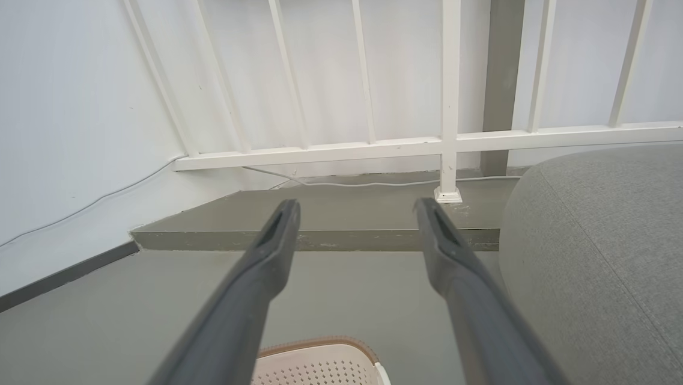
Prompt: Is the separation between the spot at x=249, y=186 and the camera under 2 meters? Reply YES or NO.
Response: YES

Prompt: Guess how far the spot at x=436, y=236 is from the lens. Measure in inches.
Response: 3.5 inches

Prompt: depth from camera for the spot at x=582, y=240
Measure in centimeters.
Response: 32.1 centimeters

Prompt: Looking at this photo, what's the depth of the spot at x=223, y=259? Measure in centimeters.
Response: 88.7 centimeters

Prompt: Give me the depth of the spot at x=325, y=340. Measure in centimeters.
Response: 44.7 centimeters

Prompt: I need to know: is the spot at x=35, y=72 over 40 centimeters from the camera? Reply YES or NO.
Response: YES

